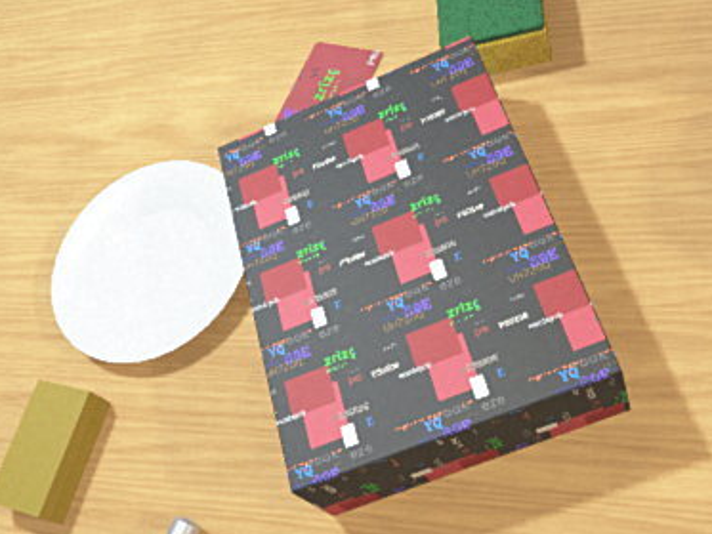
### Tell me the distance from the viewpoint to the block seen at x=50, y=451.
about 50.8 centimetres

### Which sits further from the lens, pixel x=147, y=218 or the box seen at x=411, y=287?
pixel x=147, y=218

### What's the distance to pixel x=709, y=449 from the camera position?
about 41.4 centimetres

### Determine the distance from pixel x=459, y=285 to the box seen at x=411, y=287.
about 2.4 centimetres

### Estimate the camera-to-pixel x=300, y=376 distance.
about 43.5 centimetres

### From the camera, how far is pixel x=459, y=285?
about 42.9 centimetres

